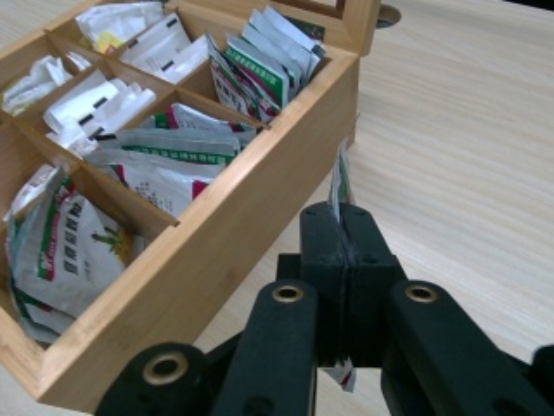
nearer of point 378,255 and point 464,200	point 378,255
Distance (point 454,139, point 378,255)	235 mm
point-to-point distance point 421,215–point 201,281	145 mm
